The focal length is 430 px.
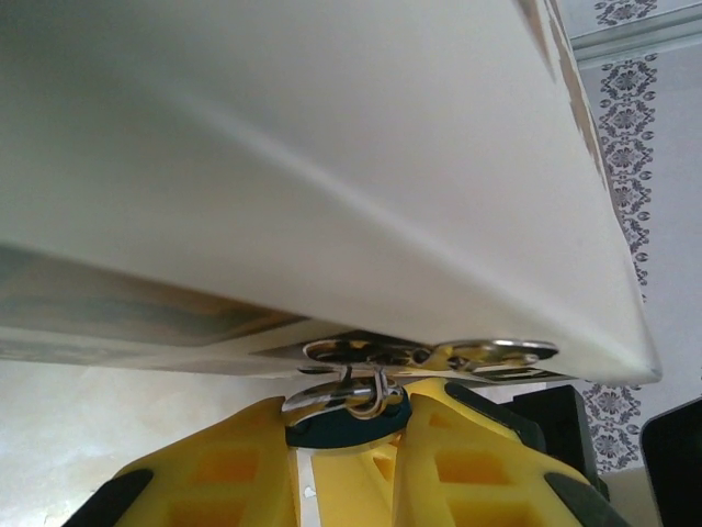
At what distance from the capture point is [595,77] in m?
0.68

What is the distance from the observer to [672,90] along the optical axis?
0.61 meters

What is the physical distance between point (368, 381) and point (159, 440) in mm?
105

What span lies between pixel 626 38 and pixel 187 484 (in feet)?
2.68

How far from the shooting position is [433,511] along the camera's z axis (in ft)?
0.18

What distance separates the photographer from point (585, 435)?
0.489 feet

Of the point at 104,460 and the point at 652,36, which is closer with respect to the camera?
the point at 104,460

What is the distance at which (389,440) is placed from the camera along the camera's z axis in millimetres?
78

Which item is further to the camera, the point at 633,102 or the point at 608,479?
the point at 633,102

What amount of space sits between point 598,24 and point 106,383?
773 millimetres

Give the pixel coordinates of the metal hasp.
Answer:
(439, 354)

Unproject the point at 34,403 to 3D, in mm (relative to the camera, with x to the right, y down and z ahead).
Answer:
(-86, 38, 119)

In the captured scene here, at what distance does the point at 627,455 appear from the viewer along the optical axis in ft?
1.91

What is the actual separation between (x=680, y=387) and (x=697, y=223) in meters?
0.22

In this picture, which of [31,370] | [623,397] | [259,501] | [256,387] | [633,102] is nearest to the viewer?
[259,501]

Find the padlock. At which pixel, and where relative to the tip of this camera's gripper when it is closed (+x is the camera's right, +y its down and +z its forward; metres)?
[329, 428], offset (-0.003, -0.005, -0.015)

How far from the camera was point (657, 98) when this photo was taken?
622mm

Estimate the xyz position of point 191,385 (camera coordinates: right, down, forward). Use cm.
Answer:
(-5.6, 4.4, 15.8)

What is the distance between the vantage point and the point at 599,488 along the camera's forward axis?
140 millimetres
